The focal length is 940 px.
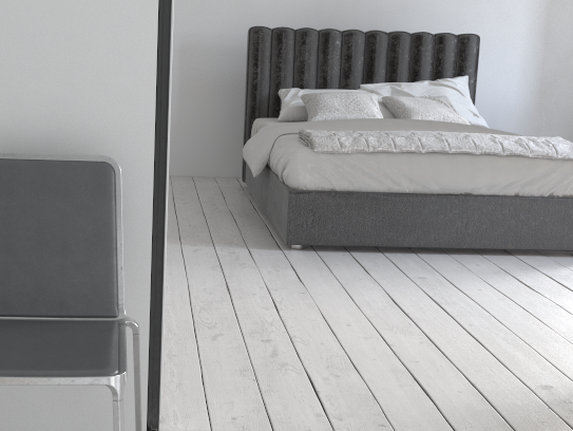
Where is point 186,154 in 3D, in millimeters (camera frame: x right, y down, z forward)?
(-778, -471, 7220)

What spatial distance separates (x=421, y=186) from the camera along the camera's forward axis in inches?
193

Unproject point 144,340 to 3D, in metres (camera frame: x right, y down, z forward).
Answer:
(-0.35, 0.31, 2.30)

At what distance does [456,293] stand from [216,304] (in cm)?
111

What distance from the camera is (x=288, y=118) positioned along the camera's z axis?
6322mm

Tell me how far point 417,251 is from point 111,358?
3404 millimetres

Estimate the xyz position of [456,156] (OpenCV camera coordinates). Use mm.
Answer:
(865, -302, 4911)

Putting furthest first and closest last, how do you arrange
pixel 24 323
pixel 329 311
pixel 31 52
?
pixel 329 311, pixel 31 52, pixel 24 323

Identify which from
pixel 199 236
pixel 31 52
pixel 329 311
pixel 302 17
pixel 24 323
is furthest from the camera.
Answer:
pixel 302 17

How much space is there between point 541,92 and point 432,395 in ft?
16.6

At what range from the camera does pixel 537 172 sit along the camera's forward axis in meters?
4.95

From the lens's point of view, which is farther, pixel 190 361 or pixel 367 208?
pixel 367 208

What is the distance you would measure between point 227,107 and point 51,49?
5089 mm

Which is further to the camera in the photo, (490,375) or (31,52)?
(490,375)

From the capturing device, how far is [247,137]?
6764 mm

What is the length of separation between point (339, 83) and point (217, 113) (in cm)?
100

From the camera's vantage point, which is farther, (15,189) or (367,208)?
(367,208)

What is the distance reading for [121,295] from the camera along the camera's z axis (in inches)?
81.9

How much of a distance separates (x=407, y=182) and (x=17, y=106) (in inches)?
118

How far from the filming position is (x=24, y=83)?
7.01 feet

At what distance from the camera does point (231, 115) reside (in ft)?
23.7

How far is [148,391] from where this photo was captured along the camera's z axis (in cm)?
246

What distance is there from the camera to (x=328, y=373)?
10.2 feet
